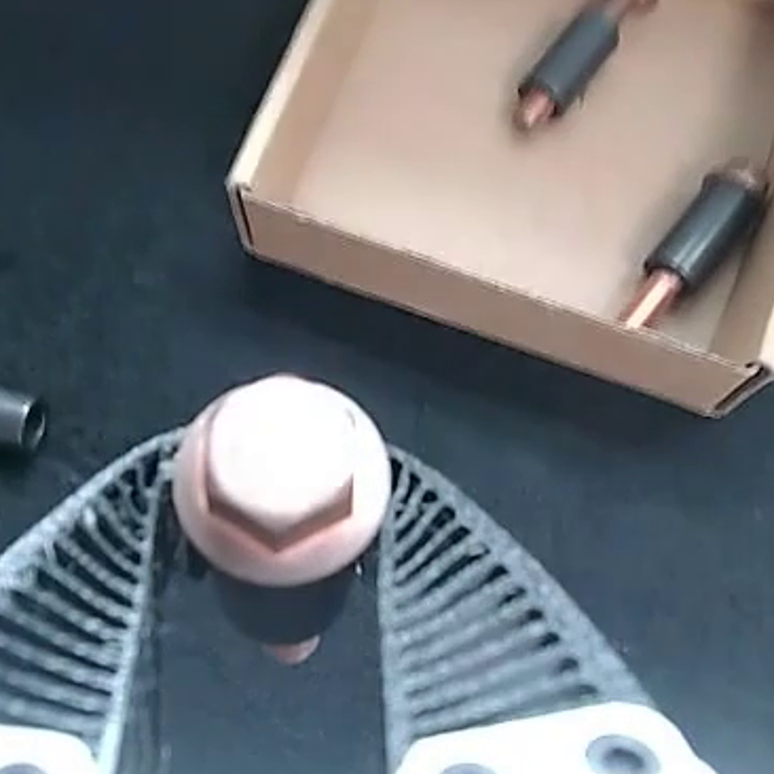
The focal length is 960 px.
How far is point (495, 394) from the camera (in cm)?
28.1
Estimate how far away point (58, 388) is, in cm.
28.7
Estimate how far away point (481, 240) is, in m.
0.30
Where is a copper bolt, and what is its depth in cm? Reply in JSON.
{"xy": [275, 487], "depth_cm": 10.6}
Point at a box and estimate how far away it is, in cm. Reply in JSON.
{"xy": [481, 286], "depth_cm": 25.6}
